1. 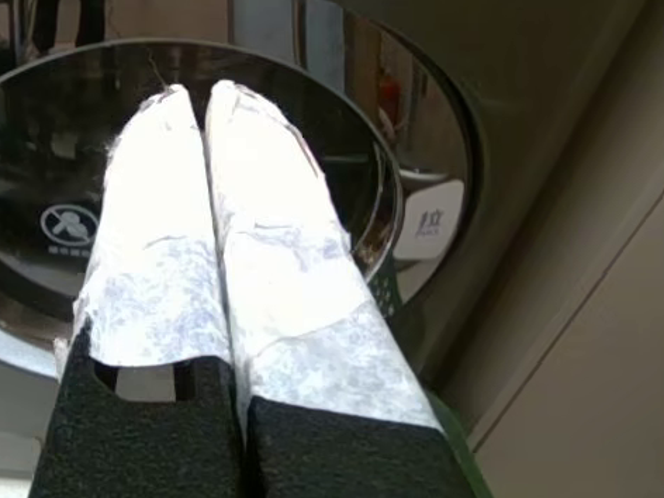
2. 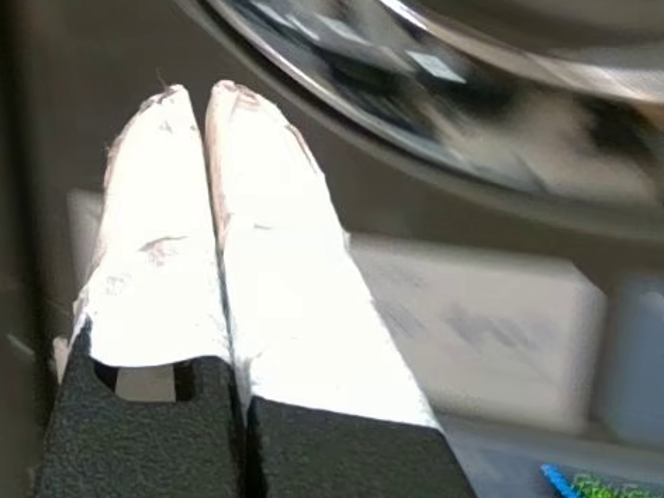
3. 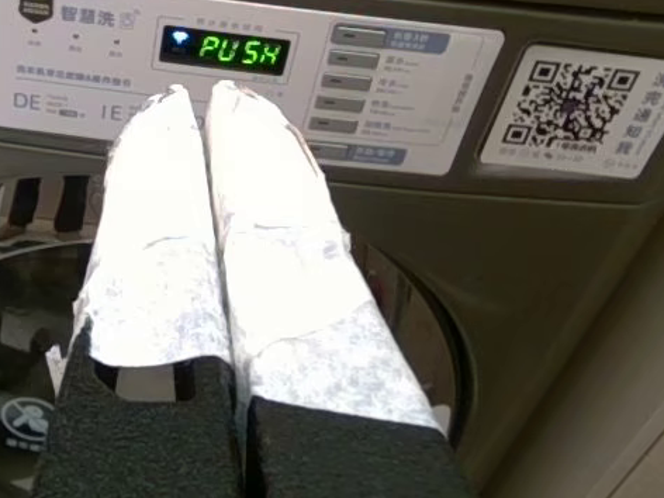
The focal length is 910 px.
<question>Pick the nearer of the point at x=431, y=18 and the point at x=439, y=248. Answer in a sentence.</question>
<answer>The point at x=431, y=18 is in front.</answer>
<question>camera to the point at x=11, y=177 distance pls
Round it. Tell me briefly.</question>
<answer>About 0.55 meters from the camera.</answer>
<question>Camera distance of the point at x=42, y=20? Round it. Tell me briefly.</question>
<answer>Approximately 0.47 meters.</answer>
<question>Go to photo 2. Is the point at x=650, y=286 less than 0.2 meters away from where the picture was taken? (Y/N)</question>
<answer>N</answer>
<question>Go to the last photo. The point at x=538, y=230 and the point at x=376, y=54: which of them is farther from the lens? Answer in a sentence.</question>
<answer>I'd go with the point at x=538, y=230.</answer>
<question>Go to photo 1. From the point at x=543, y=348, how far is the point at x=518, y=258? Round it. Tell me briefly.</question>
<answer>About 0.10 meters.</answer>
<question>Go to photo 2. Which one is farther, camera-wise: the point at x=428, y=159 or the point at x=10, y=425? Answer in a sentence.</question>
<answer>I'd go with the point at x=10, y=425.</answer>
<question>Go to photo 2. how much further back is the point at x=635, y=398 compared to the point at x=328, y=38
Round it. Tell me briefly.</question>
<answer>About 0.07 meters.</answer>
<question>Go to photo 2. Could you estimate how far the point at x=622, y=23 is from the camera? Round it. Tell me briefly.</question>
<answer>Maybe 0.42 meters.</answer>
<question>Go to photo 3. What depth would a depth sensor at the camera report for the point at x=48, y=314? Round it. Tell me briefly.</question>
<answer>Estimated at 0.66 meters.</answer>
